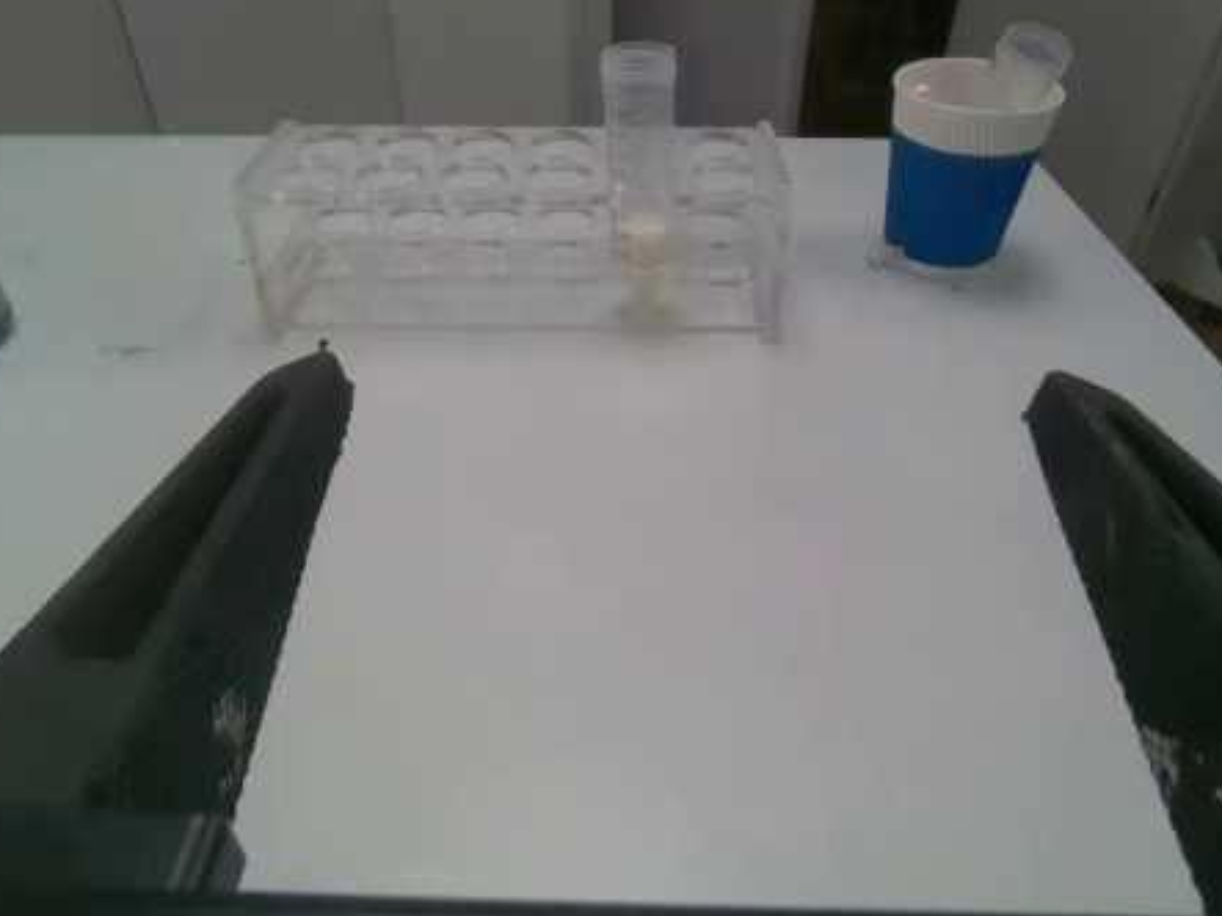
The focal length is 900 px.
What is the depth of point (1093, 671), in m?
0.28
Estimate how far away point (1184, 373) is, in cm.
39.5
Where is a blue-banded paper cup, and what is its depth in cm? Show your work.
Pixel: (966, 142)
Edge pixels: (966, 269), (981, 62)
Span in the image = sqrt((981 - 966)^2 + (269 - 62)^2) = 208 px
Real span ≈ 10.2 cm
Distance from the camera = focal length * real span / span in the image = 900 * 10.2 / 208 = 44.1 cm
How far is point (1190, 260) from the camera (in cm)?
167.3
